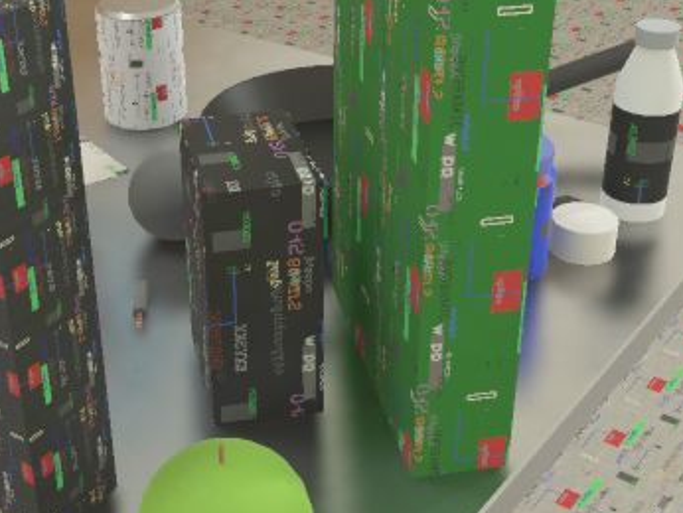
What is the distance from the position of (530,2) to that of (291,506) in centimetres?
24.6

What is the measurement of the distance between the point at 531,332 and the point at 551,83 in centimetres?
30.5

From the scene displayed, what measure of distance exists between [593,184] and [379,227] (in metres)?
0.344

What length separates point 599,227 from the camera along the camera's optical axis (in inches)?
32.04

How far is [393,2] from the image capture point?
21.98 inches

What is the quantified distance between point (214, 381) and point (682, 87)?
413 millimetres

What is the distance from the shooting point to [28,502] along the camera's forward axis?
0.564m

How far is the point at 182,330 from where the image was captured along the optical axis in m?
0.745

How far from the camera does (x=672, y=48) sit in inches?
32.16

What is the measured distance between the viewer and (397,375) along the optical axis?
635 millimetres

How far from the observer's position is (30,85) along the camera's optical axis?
474 mm

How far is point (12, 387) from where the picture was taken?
20.72 inches

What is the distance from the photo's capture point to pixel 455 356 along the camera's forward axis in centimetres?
59.1

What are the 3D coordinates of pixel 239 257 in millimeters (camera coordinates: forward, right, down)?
(607, -54, 1)

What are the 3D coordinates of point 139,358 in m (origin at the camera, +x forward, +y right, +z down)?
(0.718, -0.127, 0.064)

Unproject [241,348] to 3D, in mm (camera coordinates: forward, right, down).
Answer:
(637, -55, 51)
